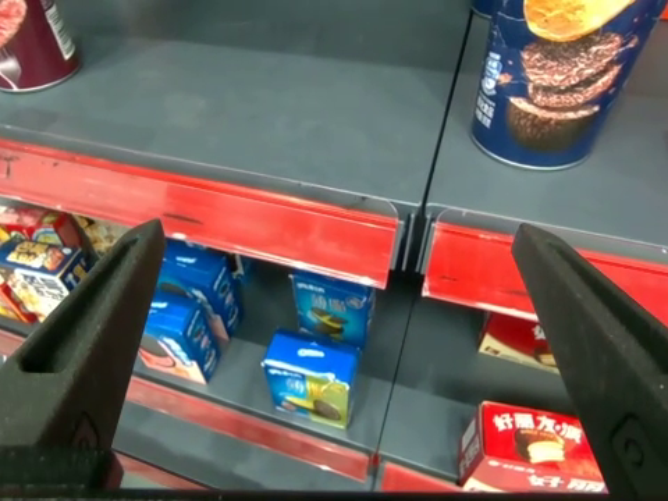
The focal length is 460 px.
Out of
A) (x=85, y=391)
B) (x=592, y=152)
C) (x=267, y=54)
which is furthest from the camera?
(x=267, y=54)

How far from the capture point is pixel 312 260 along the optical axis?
0.26 m

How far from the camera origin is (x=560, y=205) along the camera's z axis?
0.780 ft

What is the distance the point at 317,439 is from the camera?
0.54 metres

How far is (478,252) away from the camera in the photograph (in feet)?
0.77

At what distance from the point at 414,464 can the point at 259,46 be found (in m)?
0.46

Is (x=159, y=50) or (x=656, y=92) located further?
(x=159, y=50)

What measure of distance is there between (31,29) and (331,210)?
25.7cm

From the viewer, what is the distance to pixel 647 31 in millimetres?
208

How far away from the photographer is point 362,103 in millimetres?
306

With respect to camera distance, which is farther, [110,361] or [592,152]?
[592,152]

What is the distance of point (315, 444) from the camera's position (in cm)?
54.8

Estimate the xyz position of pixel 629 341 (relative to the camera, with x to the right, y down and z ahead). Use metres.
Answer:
(0.055, 0.017, 0.088)

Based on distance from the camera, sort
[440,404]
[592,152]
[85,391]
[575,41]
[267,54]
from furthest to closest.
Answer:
[440,404], [267,54], [592,152], [575,41], [85,391]

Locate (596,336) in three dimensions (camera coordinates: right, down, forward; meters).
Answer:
(0.052, 0.017, 0.092)

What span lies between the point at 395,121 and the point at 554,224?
11.6cm

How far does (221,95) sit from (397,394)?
0.41m

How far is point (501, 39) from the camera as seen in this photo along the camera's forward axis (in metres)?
0.23

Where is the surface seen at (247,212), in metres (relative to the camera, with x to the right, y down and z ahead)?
(-0.051, -0.022, 0.260)

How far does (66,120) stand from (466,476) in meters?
0.49

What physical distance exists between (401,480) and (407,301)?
23.1 centimetres

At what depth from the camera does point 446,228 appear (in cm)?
23.3

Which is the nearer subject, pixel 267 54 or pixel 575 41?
pixel 575 41
